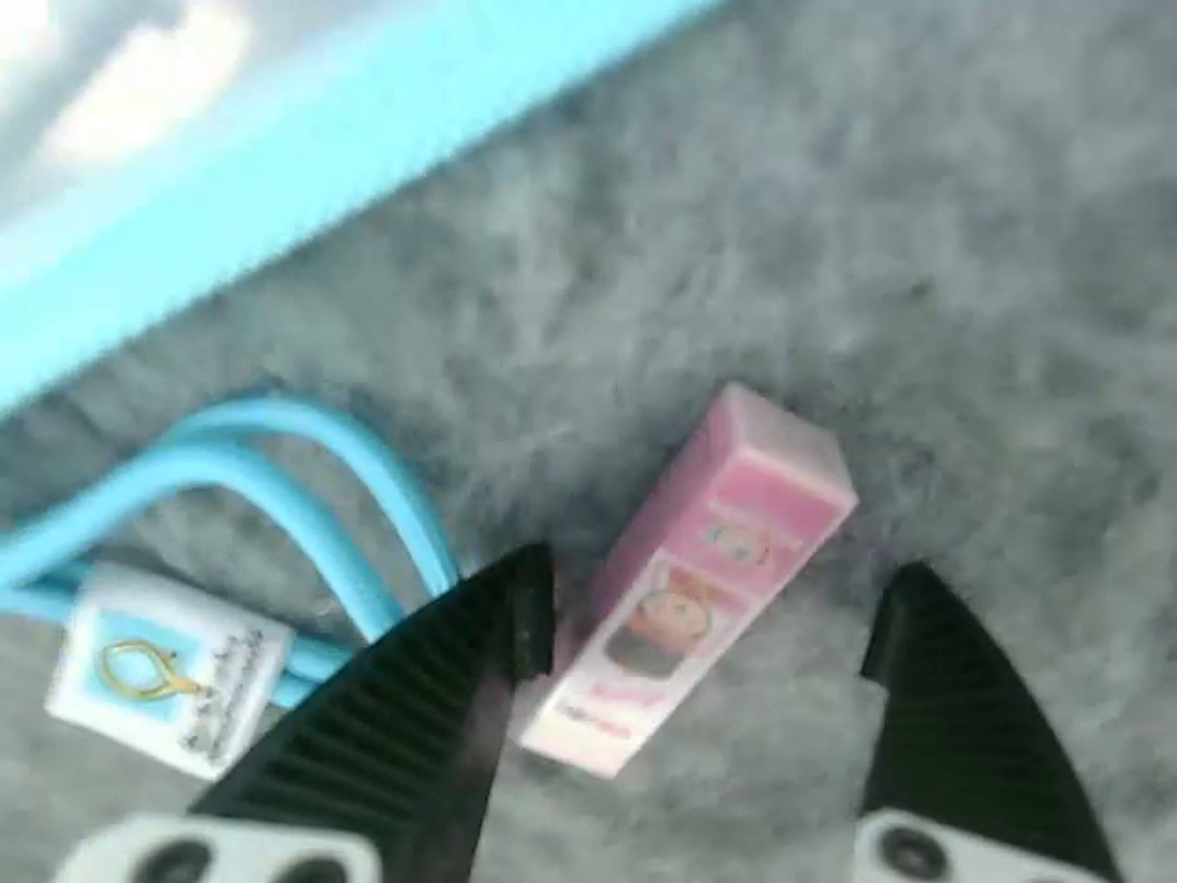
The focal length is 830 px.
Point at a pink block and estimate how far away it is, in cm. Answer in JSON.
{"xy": [708, 554], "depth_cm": 10.2}
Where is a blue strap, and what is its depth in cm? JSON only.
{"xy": [284, 497], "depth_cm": 11.2}
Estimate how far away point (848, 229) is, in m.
0.095
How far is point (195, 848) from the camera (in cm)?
7.3
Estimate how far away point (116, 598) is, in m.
0.123
